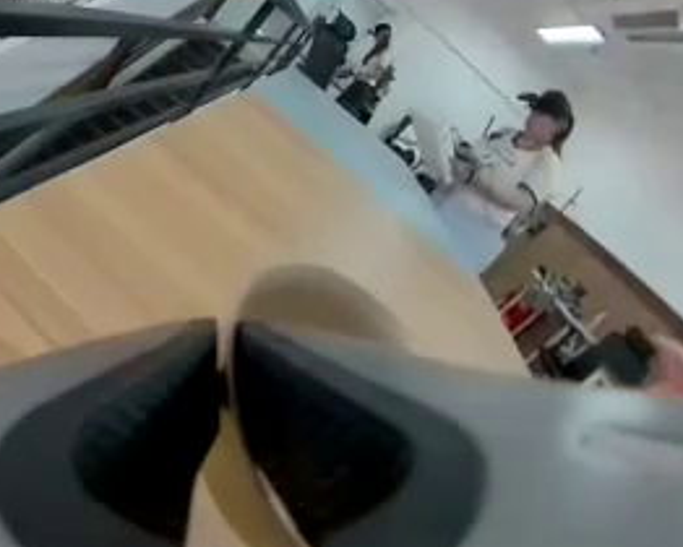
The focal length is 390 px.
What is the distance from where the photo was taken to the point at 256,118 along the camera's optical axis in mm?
675

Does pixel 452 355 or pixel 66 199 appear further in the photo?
pixel 452 355

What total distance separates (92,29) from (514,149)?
76.66 inches

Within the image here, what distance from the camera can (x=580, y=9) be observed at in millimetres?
4058

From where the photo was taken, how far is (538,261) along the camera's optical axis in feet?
16.239

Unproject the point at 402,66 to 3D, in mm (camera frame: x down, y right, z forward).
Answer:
(-2903, 1031, 5333)

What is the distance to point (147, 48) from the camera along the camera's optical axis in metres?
3.643

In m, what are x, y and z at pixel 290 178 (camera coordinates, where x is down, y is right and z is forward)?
(-0.142, -0.074, 0.592)

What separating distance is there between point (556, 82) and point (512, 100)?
810 mm

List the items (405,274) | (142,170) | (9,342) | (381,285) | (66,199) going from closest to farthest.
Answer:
1. (9,342)
2. (66,199)
3. (142,170)
4. (381,285)
5. (405,274)

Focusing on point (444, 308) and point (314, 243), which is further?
point (444, 308)

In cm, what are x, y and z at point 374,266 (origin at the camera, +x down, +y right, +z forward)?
(-0.9, 4.7, 59.9)

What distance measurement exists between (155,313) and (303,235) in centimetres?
27.0

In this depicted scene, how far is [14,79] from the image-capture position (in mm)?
1951

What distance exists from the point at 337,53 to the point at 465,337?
8.501 feet

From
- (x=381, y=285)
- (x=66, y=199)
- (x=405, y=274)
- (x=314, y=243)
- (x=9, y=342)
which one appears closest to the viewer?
(x=9, y=342)

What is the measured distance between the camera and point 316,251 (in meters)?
0.485

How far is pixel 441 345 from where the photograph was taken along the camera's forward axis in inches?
23.41

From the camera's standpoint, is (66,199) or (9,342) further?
(66,199)

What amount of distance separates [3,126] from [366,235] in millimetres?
579

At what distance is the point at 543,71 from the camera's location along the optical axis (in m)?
5.324

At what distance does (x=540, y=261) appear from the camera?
4.920m

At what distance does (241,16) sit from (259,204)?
261.22 inches
